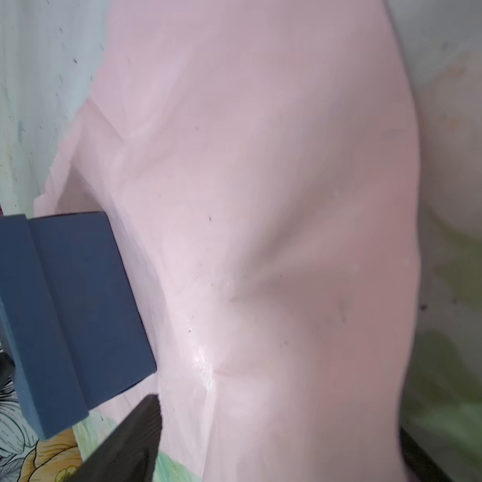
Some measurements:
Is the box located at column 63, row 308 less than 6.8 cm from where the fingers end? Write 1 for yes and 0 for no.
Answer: 0
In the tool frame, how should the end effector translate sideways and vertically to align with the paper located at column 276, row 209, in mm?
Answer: To center the paper located at column 276, row 209 on the tool axis, the gripper moves 8 mm to the right and 57 mm up.
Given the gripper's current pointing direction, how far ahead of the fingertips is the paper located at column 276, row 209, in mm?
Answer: Projected onto the approach axis, the distance from the fingertips to the paper located at column 276, row 209 comes to 33 mm.
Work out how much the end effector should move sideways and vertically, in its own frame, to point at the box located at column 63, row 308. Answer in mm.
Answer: In the tool frame, pointing the fingers straight at the box located at column 63, row 308 calls for a shift of 127 mm to the left and 22 mm down.
